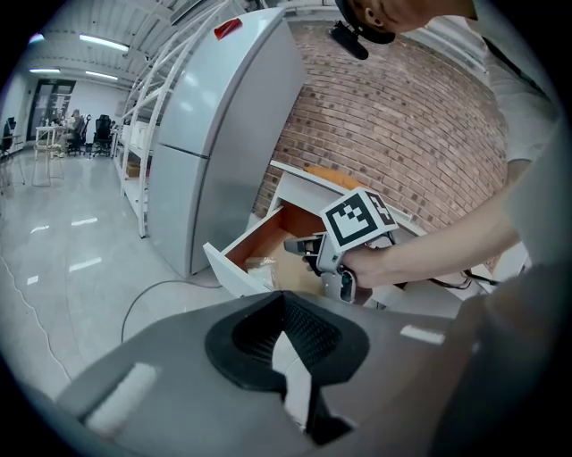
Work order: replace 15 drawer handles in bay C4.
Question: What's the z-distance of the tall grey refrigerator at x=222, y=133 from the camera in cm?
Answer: Approx. 45.1 centimetres

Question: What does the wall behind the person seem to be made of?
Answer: It seems to be made of brick.

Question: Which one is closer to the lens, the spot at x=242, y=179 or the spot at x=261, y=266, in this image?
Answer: The spot at x=261, y=266

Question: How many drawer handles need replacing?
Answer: The work order calls for 15 drawer handles to be replaced.

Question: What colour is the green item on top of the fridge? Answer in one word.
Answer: Red

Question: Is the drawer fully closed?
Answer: No, it's open.

